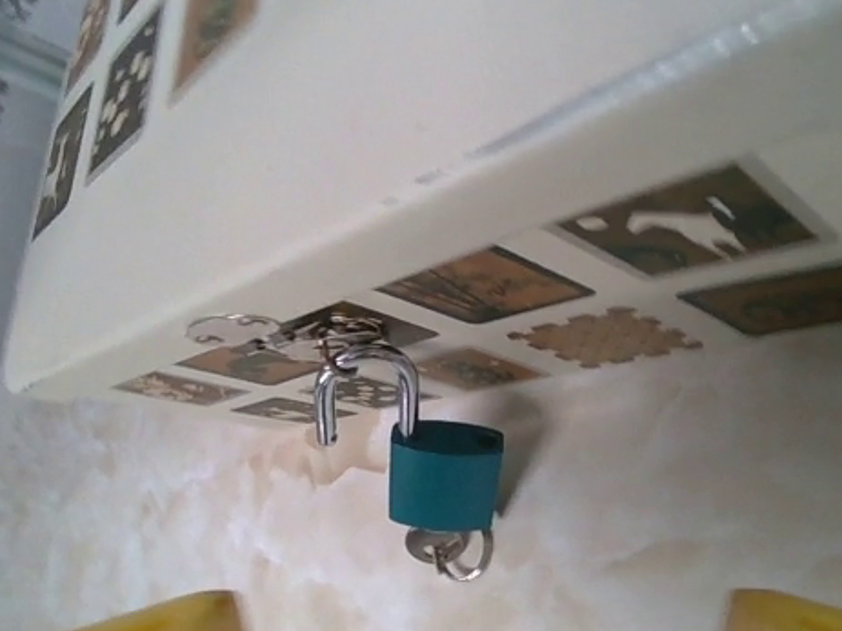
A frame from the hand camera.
where's the white box at 535,60 from the tool tip, lateral vertical and depth -> right: 0.5 cm; up: 6.8 cm; forward: 0.7 cm
Find a key. Give the pixel, then the depth in centimeters. -> 439,546, 17.3 cm
